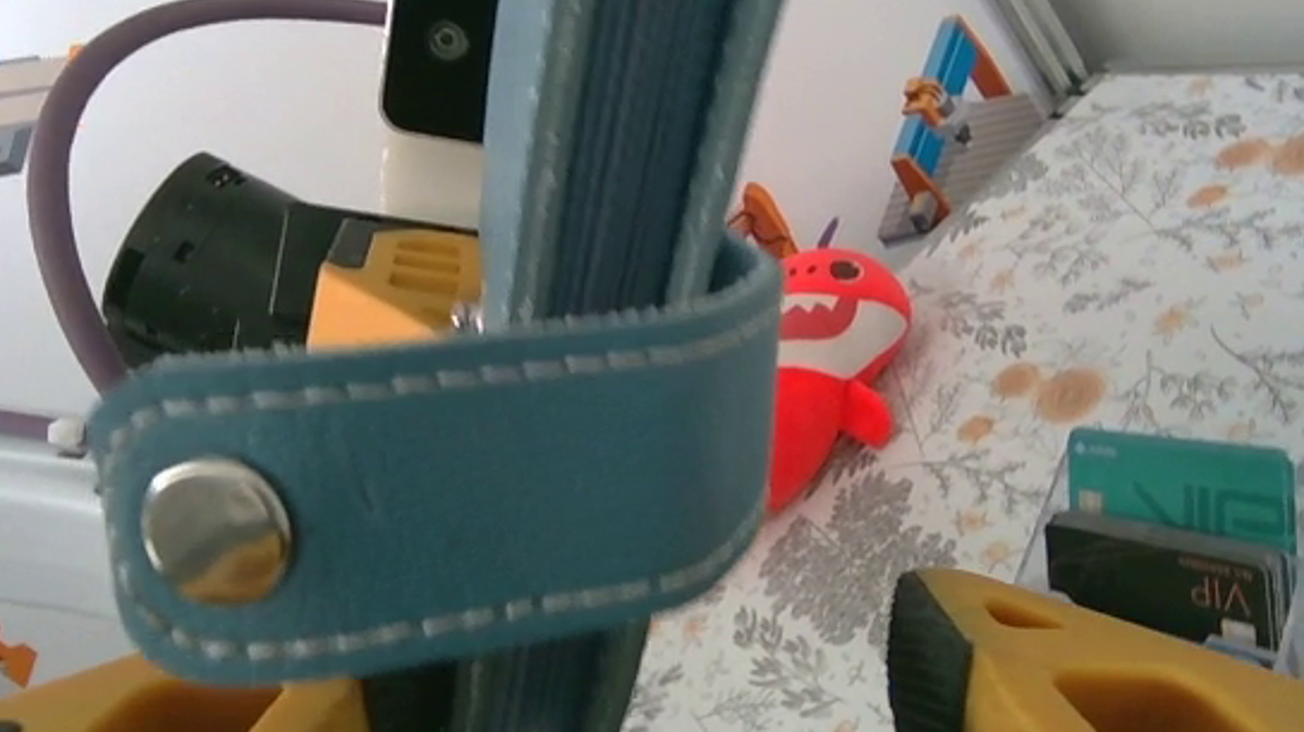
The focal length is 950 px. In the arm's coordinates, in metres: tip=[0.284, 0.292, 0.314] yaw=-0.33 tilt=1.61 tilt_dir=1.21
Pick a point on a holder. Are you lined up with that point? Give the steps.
Holder: at (637, 63)
Spot straight below the gripper: below the picture
Gap right in the picture ≈ 0.031 m
Gap up in the picture ≈ 0.000 m
Picture right, in the arm's axes = (cos(yaw), sin(yaw)) = (cos(-0.33), sin(-0.33)) = (0.946, -0.324)
Picture up, in the arm's axes = (-sin(yaw), cos(yaw)) = (0.324, 0.946)
Move = gap right × picture right + gap up × picture up = 0.031 × (0.946, -0.324) + 0.000 × (0.324, 0.946) = (0.029, -0.010) m
Target = tip + move = (0.284, 0.292) + (0.029, -0.010) = (0.313, 0.282) m
Distance to move = √(0.029² + (-0.010)²) = 0.031 m
Lined up (within 0.02 m)? 0.031 ≥ 0.02, so no
